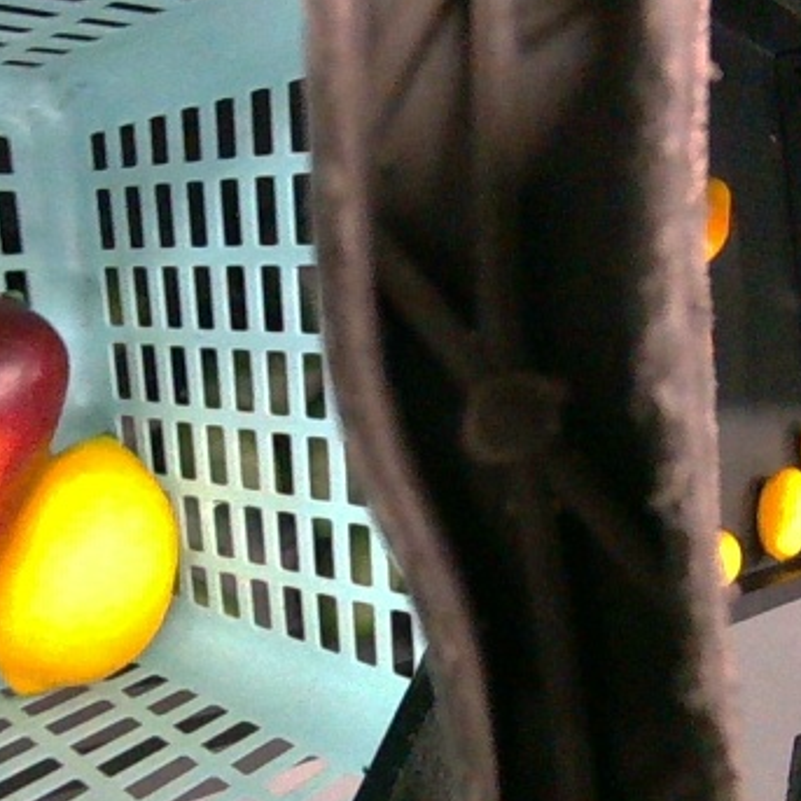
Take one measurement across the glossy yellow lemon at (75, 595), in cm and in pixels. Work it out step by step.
Physical span ≈ 8.6 cm
Opposite edges: (25, 695), (143, 464)
Span in the image = √((143 - 25)² + (695 - 464)²) = 259 px
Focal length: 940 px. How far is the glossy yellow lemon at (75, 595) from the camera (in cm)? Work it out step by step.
Distance = focal length × physical span / span in the image = 940 × 8.6 / 259 = 31.2 cm
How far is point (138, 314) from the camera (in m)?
0.33
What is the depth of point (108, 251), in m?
0.33
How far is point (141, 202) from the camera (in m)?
0.34
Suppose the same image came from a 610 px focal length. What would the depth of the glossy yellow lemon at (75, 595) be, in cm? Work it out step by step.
Distance = focal length × physical span / span in the image = 610 × 8.6 / 259 = 20.3 cm
